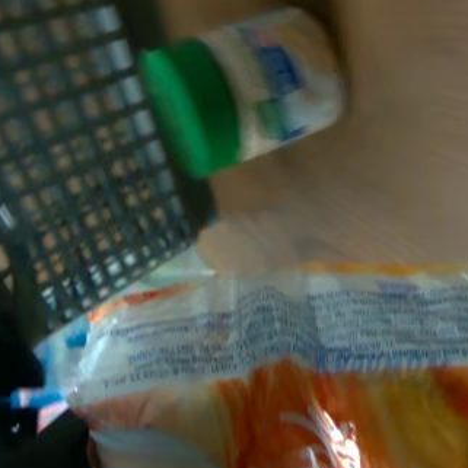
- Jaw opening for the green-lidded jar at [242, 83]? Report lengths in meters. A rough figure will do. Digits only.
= 0.06
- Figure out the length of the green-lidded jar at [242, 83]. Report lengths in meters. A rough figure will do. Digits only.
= 0.09
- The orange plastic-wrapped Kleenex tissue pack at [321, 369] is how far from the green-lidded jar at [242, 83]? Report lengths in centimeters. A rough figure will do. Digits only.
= 17
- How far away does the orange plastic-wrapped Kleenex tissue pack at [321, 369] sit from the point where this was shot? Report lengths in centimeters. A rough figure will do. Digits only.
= 7
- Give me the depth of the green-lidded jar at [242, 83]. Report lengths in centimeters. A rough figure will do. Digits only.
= 22
